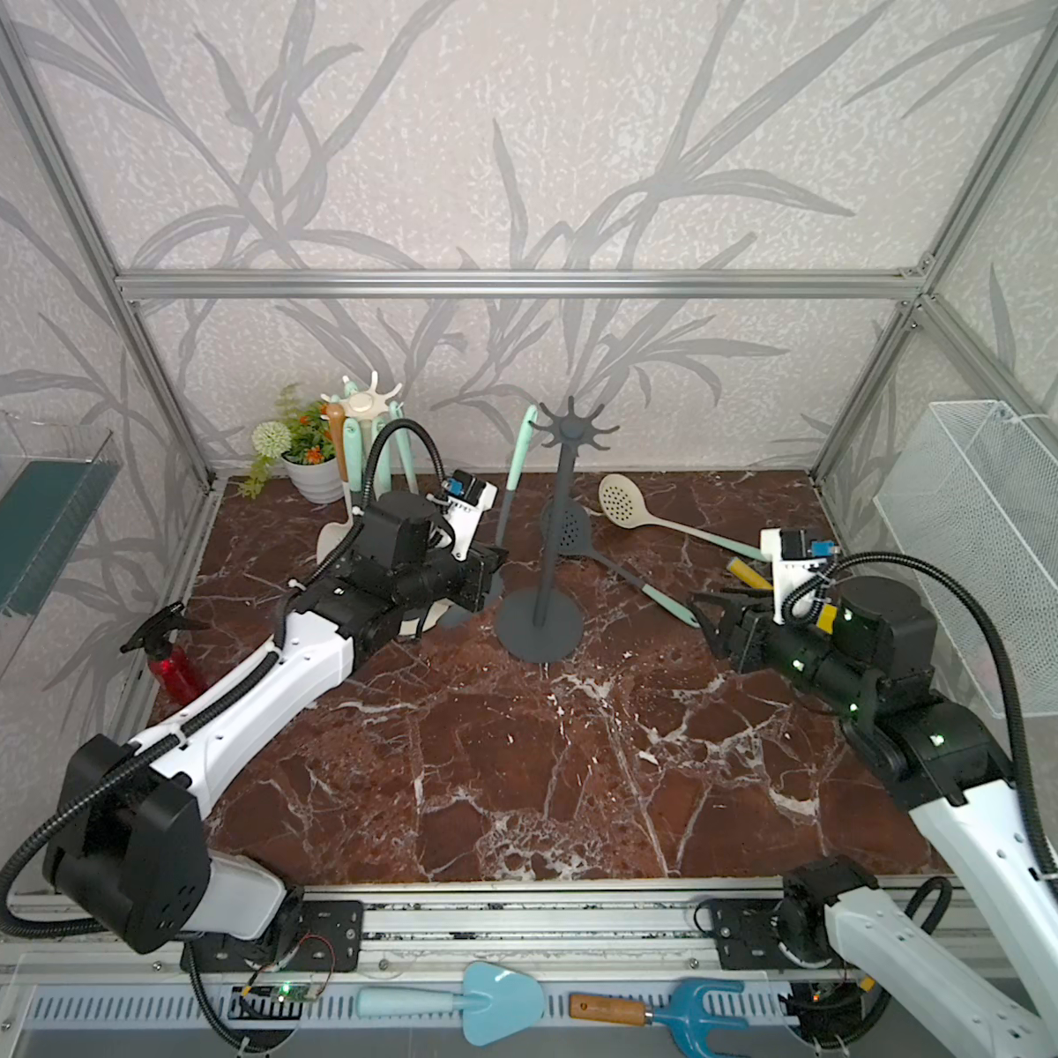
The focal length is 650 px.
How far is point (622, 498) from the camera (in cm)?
116.8
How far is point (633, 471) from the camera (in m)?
1.248
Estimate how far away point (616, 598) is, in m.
1.055
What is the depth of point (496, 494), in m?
0.723
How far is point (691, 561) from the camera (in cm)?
110.4
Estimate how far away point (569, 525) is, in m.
1.123
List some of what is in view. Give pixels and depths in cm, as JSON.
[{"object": "cream skimmer wooden handle", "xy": [337, 412], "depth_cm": 72.6}, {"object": "dark grey utensil rack", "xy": [535, 626], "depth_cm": 101.4}]
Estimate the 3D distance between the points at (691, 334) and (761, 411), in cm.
23.0
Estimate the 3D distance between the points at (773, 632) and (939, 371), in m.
0.629
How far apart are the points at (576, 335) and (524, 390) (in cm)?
13.4
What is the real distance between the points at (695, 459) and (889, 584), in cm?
75.1
